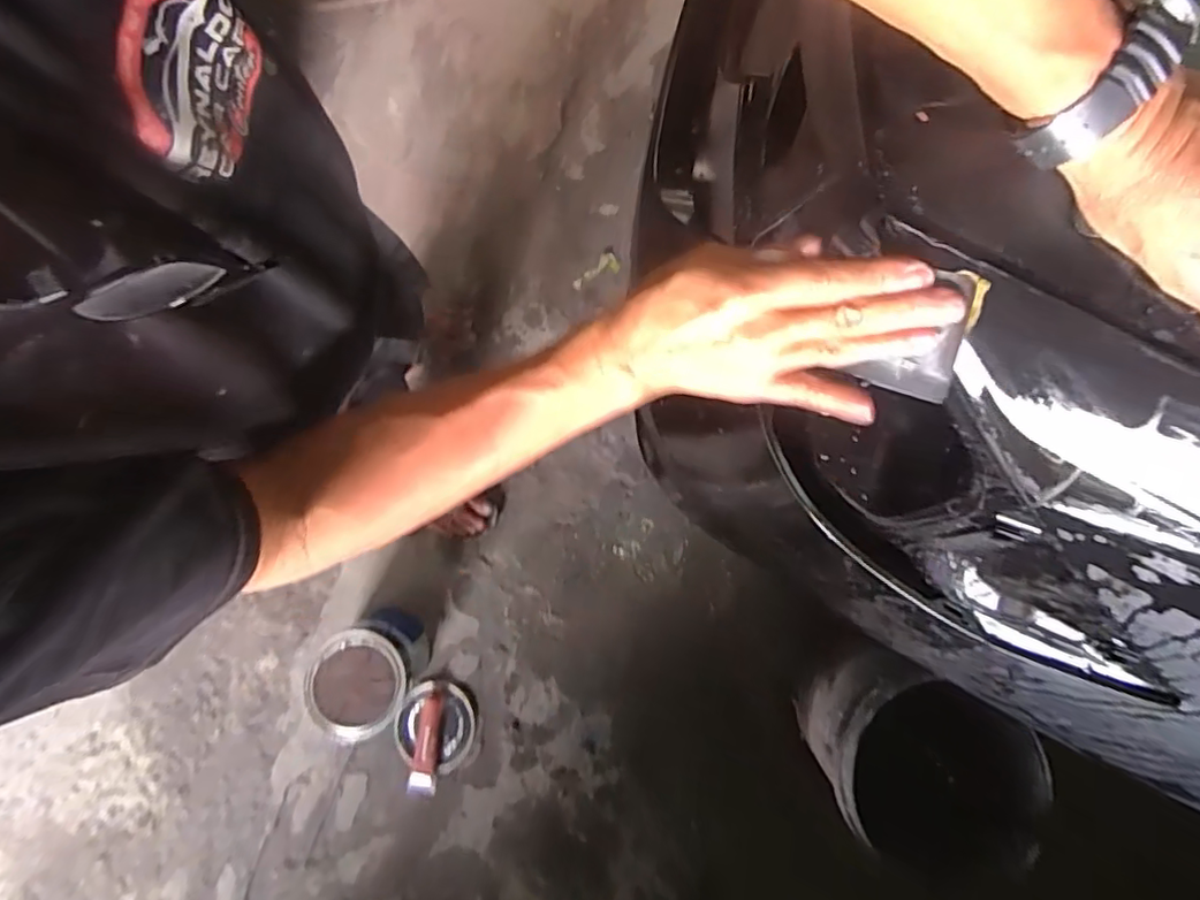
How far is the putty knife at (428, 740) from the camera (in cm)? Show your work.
Edge pixels: (434, 685), (422, 795)
Physical size across the view: about 19.7 cm
Apparent size = sqrt((434 - 422)^2 + (795 - 685)^2) = 111 px
Focal length: about 650 px
Depth = focal length * physical size / apparent size = 650 * 19.7 / 111 = 115.4 cm
